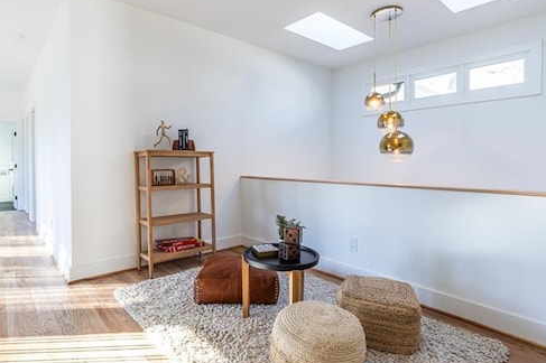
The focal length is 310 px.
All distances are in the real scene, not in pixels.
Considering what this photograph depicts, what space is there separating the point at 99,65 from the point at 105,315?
2.38 m

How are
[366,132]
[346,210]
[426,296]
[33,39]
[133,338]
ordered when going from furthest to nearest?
[366,132] > [33,39] > [346,210] > [426,296] > [133,338]

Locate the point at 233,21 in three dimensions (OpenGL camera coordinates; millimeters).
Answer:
(-493, 1975, -3749)

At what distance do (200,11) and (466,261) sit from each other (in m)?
3.57

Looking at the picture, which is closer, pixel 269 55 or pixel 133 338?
pixel 133 338

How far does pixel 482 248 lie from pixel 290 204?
1.90 meters

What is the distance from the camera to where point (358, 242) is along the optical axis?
125 inches

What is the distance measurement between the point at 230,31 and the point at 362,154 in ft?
9.99

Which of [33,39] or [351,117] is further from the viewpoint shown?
[351,117]

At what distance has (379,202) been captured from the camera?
300 centimetres

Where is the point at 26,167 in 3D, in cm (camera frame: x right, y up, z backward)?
(-536, 31, -638)

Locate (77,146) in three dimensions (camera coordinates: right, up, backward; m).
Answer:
(-1.93, 0.35, -2.93)

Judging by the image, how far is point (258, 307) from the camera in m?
2.55

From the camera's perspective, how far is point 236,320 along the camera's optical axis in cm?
232

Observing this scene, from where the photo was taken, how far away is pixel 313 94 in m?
5.63

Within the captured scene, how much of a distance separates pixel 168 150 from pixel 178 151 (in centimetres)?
12

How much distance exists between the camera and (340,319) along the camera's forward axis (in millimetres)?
1721

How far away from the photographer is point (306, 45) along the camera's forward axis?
4.65 metres

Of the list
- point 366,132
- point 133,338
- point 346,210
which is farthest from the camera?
point 366,132

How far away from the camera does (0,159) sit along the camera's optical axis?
334 inches

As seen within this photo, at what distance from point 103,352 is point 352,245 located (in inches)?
90.5

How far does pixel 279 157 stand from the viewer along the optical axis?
5.05 metres

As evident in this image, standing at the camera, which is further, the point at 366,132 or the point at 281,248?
the point at 366,132
